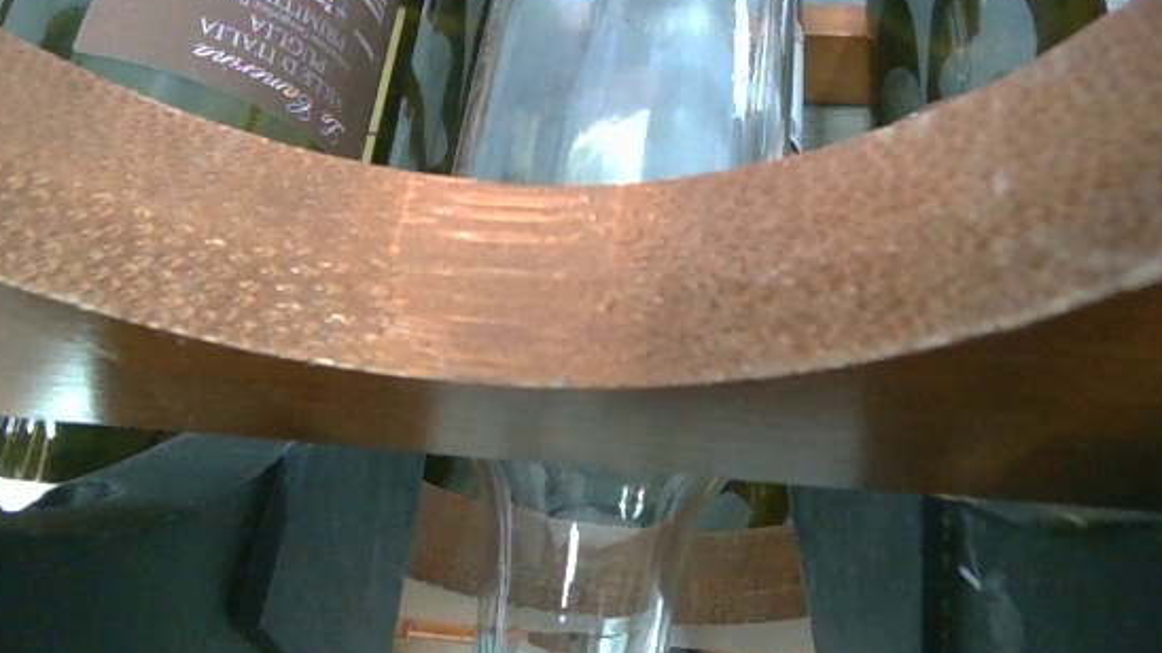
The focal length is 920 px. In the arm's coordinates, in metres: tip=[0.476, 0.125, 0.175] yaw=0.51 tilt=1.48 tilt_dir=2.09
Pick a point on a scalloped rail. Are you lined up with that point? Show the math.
Scalloped rail: pixel (1143, 280)
Where the gripper would land if lowered vertically: (600, 327)
Error right in the image ≈ 0.032 m
Error up in the image ≈ -0.049 m, ignoring height (the point only appears above the landing spot because of the viewpoint)
Image right, in the arm's axes = (cos(yaw), sin(yaw)) = (cos(0.51), sin(0.51)) = (0.873, 0.488)
Image up, in the arm's axes = (-sin(yaw), cos(yaw)) = (-0.488, 0.873)
Move = error right * image right + error up * image up = 0.032 * (0.873, 0.488) + (-0.049) * (-0.488, 0.873) = (0.052, -0.027) m
Goal = tip + move = (0.476, 0.125) + (0.052, -0.027) = (0.528, 0.098) m
Distance to move = sqrt(0.052^2 + (-0.027)^2) = 0.059 m
Lined up (within 0.02 m)? 0.059 >= 0.02, so no
